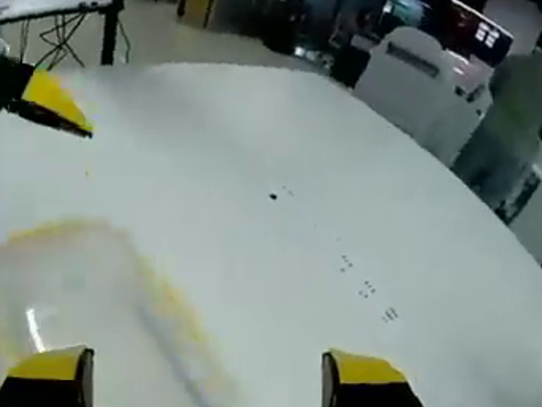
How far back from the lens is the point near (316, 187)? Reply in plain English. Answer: The camera is 49.6 cm from the point near (316, 187).
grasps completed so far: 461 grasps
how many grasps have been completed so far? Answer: 461 grasps have been completed so far.
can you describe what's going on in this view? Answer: the camera looks down over a big white tabletop with a curved edge, with black and yellow gripper parts showing at the edges of the frame. a pale, see-through looking thing with a yellowish border is at the lower left, and there are a few small dark marks on the surface. the background is a darker room with a pale chair and some blurry clutter.
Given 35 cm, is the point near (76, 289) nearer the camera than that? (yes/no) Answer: Yes.
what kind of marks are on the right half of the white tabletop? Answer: small clusters of dark dots
